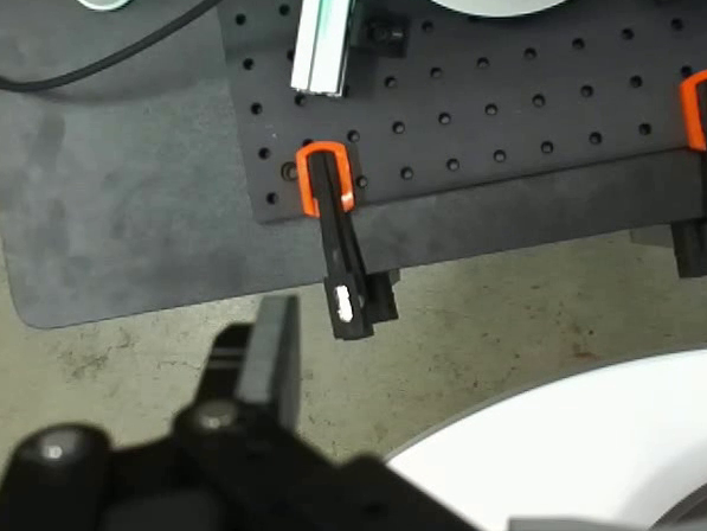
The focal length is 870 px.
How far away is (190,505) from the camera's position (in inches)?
4.50

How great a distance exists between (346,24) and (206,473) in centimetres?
38.6

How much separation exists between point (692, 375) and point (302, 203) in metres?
0.266

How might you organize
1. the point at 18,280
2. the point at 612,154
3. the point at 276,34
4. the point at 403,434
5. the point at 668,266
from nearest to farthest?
the point at 612,154, the point at 276,34, the point at 18,280, the point at 668,266, the point at 403,434

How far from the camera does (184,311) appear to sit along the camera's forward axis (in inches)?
55.46

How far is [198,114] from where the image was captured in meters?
0.509

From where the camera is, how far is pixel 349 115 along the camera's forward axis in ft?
1.594

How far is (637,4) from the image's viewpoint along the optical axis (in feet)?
1.500

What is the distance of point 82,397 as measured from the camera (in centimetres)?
145.1

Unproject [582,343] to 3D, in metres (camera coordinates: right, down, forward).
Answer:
(0.342, 0.116, 1.299)

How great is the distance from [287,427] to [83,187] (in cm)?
43.8

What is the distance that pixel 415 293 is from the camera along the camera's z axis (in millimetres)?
1338

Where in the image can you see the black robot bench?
(121, 206)

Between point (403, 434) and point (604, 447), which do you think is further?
point (403, 434)

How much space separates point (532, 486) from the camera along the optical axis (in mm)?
562

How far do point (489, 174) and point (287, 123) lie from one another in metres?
0.118

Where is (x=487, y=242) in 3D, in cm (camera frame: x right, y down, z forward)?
(7.5, -1.3, 48.4)
